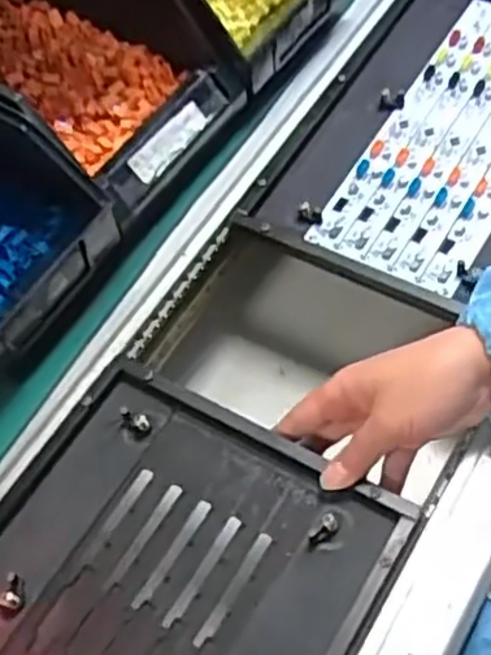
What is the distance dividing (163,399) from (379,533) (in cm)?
16.8

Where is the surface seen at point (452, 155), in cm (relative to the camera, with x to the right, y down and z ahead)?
(16.3, -13.4, 62.9)

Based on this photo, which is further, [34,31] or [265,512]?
[34,31]

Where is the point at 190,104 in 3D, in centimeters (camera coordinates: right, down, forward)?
(-3.7, -15.9, 61.1)

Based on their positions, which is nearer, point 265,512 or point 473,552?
point 473,552

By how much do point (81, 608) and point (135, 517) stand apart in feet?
0.204

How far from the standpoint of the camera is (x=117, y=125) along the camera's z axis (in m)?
0.649

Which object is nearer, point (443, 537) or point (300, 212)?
point (443, 537)

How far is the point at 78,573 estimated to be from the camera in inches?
19.00

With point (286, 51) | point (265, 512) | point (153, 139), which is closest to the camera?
point (265, 512)

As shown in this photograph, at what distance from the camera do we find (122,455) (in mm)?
521

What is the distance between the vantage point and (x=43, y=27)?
69.0 cm

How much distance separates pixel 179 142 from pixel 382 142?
159mm

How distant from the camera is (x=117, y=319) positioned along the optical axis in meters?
0.581

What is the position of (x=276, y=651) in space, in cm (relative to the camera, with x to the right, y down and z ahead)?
(1.7, 18.4, 43.8)

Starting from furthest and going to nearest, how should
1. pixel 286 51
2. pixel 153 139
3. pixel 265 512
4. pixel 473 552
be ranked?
pixel 286 51
pixel 153 139
pixel 265 512
pixel 473 552

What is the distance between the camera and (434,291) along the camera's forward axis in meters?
0.558

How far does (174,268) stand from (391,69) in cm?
26.0

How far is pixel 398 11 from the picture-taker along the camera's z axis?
729mm

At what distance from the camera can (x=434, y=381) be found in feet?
1.452

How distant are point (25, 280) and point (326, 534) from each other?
10.79 inches

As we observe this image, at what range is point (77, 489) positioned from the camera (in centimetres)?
51.1

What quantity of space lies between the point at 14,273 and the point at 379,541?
0.311 meters
